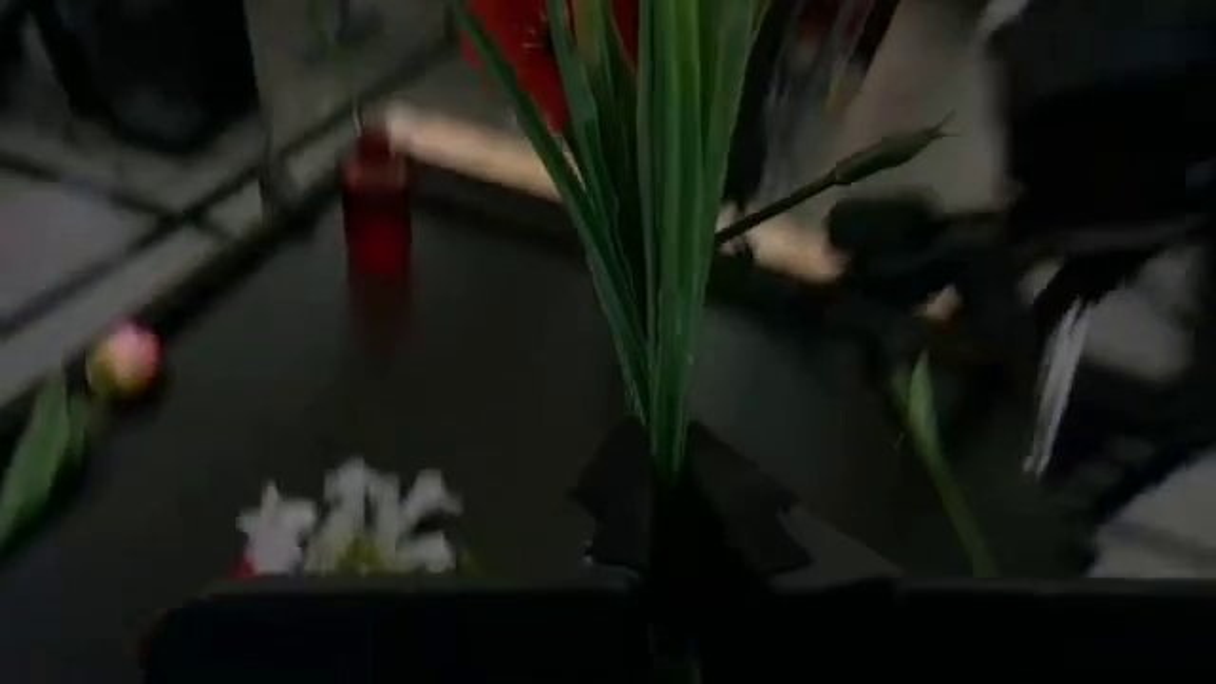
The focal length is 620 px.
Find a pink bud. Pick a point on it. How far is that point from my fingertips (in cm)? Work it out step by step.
Where the fingertips would meet: at (669, 455), depth ≈ 11.0 cm
Pink bud: at (124, 360), depth ≈ 40.7 cm
Forward = object depth - fingertip depth = 40.7 - 11.0 = 29.7 cm
Right of the fingertips ≈ -33.6 cm
Down from the fingertips ≈ -1.1 cm
Straight-line distance = sqrt(forward^2 + right^2 + down^2) = sqrt(29.7^2 + (-33.6)^2 + (-1.1)^2) = 44.9 cm
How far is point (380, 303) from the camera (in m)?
0.54
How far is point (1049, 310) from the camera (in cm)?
58.5
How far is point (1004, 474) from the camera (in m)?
0.54
